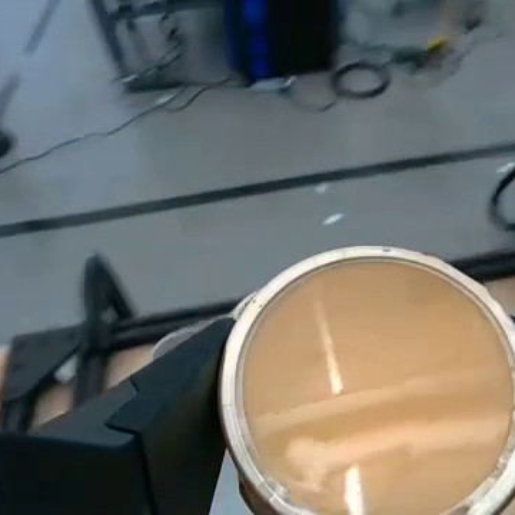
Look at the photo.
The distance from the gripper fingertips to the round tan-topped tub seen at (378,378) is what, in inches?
0.8 inches
